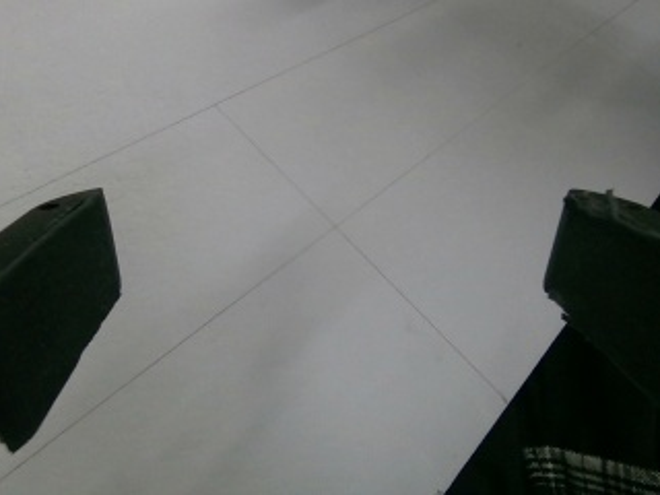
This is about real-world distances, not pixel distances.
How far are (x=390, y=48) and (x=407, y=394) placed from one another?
0.218 metres

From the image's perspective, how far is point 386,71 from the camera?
282 mm

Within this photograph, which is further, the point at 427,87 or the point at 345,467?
the point at 427,87

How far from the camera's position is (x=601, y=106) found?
1.057 ft

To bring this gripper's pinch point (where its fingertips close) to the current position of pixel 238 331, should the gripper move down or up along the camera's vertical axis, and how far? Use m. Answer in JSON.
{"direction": "down", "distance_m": 0.038}

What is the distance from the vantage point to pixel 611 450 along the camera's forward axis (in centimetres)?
19.8

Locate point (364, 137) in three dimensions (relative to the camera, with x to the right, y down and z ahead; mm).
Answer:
(18, -61, 249)

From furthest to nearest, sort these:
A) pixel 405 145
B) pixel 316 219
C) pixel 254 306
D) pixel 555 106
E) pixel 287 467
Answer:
pixel 555 106, pixel 405 145, pixel 316 219, pixel 254 306, pixel 287 467

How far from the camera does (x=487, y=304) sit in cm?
21.8

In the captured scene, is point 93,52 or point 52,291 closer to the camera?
point 52,291

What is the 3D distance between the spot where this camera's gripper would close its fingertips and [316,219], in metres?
0.108

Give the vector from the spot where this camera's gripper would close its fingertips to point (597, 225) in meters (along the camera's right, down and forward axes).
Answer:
(0.048, 0.001, -0.028)

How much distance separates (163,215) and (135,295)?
0.039 meters

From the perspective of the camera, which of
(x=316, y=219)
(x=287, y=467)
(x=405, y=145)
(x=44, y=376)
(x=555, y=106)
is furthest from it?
(x=555, y=106)

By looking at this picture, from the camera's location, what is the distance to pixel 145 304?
0.571ft

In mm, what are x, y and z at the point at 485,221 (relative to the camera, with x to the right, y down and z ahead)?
(82, -14, 242)

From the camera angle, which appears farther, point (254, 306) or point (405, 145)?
point (405, 145)

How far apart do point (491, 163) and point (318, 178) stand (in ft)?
0.351

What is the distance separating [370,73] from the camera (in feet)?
0.907

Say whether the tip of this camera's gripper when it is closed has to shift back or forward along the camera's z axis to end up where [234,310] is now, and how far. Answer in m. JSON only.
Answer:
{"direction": "forward", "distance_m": 0.075}

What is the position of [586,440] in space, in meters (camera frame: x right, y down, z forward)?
(0.110, 0.083, 0.197)

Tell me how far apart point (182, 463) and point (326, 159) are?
15.4 cm

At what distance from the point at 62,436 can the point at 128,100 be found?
15.8 centimetres

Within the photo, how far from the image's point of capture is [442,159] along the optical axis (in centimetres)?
25.6

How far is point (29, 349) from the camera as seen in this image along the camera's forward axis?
0.063 m

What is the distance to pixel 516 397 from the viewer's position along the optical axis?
19.8 cm
